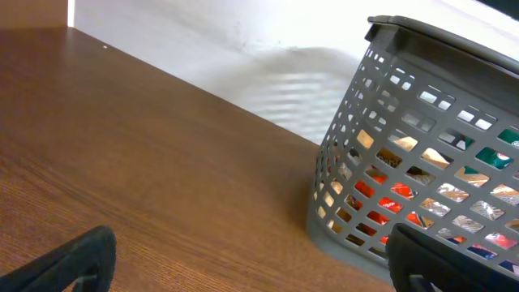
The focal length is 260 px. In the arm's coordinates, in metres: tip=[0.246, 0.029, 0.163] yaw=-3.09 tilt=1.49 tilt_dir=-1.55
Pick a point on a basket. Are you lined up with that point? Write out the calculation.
Basket: at (417, 169)
Spot straight below the gripper: below the picture
Error right in the picture ≈ 0.174 m
Error up in the picture ≈ 0.148 m
Picture right, in the arm's axes = (cos(yaw), sin(yaw)) = (cos(-3.09), sin(-3.09)) = (-0.999, -0.052)
Picture up, in the arm's axes = (-sin(yaw), cos(yaw)) = (0.052, -0.999)
Move = error right * picture right + error up * picture up = 0.174 * (-0.999, -0.052) + 0.148 * (0.052, -0.999) = (-0.166, -0.157) m
New position = tip + move = (0.246, 0.029) + (-0.166, -0.157) = (0.080, -0.128) m
Distance to move = sqrt((-0.166)^2 + (-0.157)^2) = 0.228 m
Lined up (within 0.02 m)? 0.228 >= 0.02, so no
